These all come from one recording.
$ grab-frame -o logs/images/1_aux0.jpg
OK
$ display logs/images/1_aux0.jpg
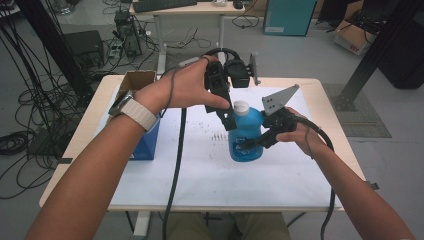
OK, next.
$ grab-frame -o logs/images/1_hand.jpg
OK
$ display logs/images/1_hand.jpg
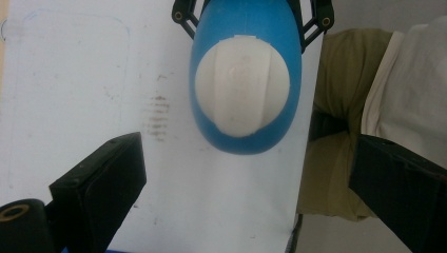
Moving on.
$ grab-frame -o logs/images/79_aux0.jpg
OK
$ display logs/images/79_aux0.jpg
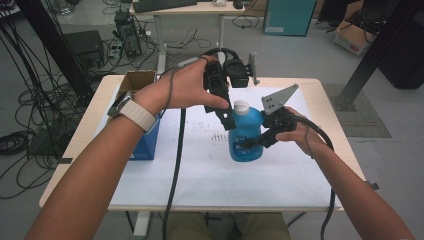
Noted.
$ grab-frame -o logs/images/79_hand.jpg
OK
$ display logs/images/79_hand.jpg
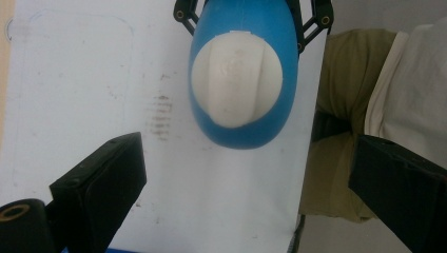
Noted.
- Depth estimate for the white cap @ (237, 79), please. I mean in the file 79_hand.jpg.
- 76 mm.
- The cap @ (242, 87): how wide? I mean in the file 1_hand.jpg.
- 32 mm.
